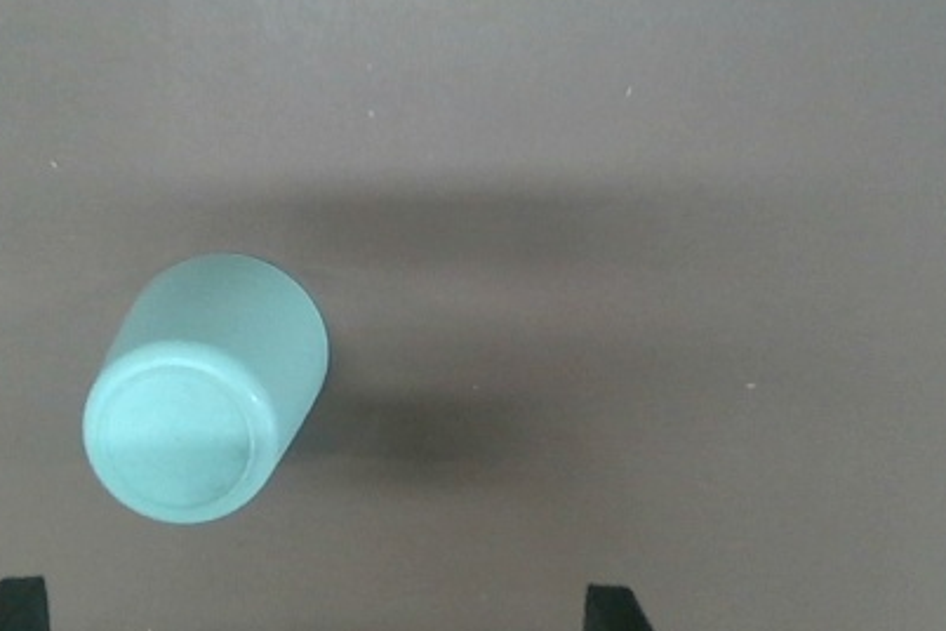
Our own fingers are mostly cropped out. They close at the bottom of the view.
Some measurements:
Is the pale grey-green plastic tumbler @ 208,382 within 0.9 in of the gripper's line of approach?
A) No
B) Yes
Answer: A) No
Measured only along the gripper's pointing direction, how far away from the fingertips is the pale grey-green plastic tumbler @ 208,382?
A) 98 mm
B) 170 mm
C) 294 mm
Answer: A) 98 mm
